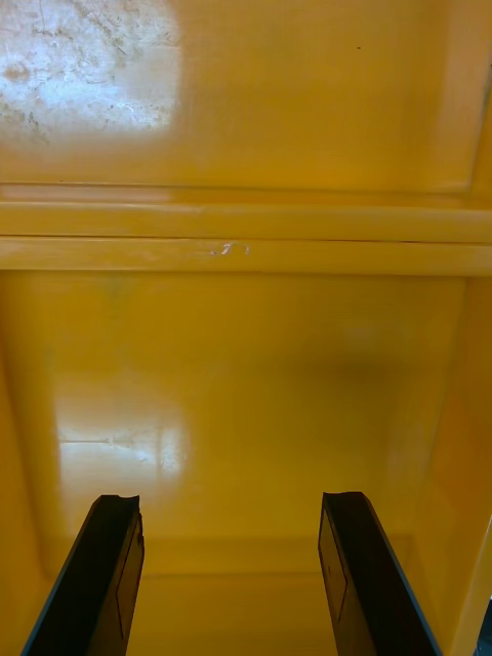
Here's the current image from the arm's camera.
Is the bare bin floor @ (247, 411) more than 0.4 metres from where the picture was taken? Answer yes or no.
no
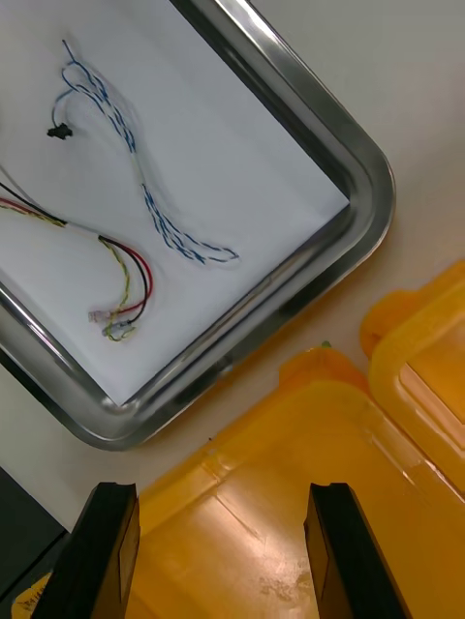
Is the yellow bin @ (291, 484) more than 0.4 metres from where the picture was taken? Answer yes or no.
no
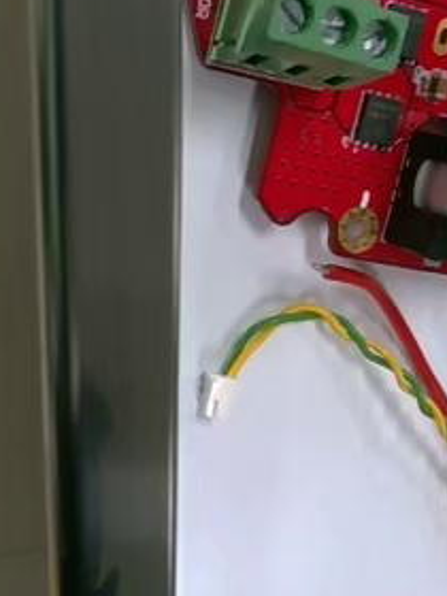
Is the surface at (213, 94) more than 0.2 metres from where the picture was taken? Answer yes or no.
no
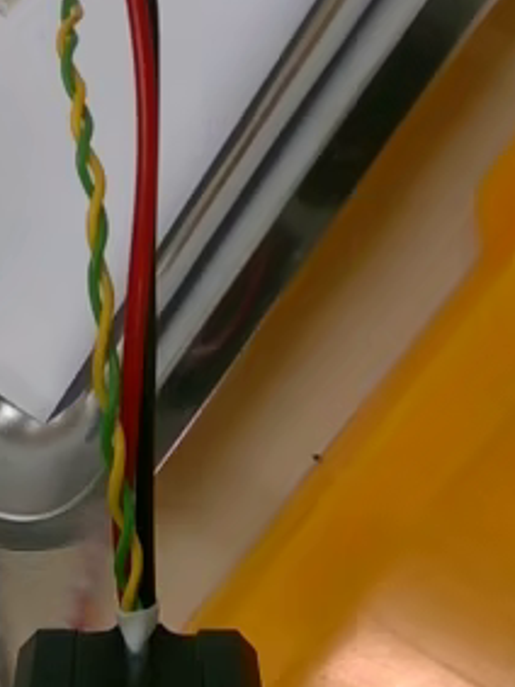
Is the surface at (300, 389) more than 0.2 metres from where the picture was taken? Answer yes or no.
yes
